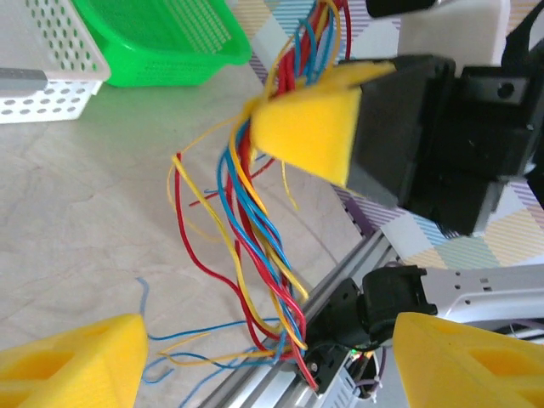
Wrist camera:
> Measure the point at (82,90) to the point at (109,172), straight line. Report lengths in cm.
8.9 cm
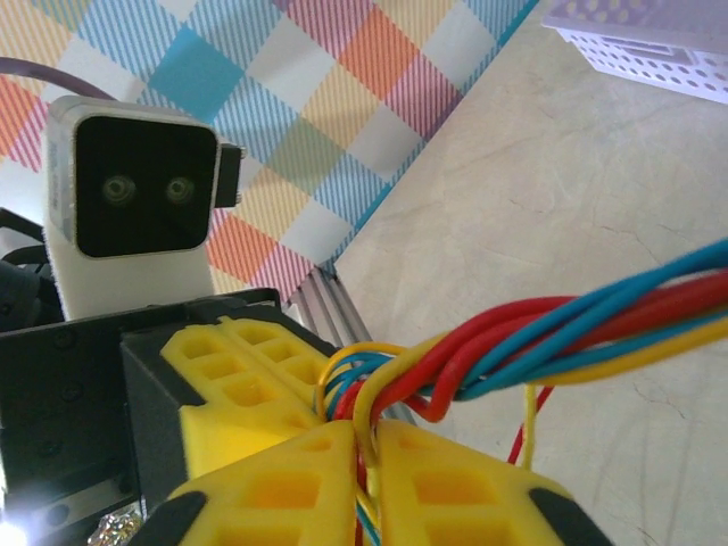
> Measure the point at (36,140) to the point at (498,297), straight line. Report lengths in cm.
57.8 cm
